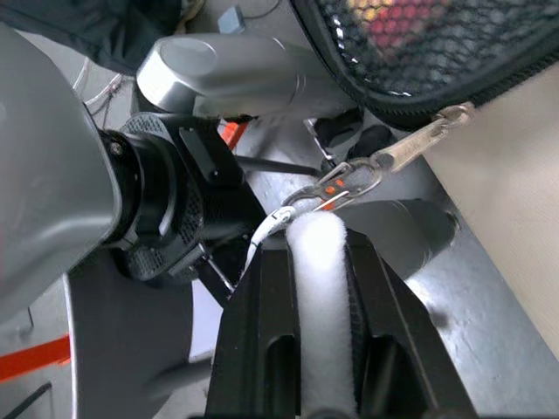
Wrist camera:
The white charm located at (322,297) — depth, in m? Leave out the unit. 0.074
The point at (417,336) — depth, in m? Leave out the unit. 0.061
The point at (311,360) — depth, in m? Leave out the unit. 0.068
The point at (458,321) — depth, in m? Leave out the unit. 0.768
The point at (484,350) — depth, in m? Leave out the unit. 0.746
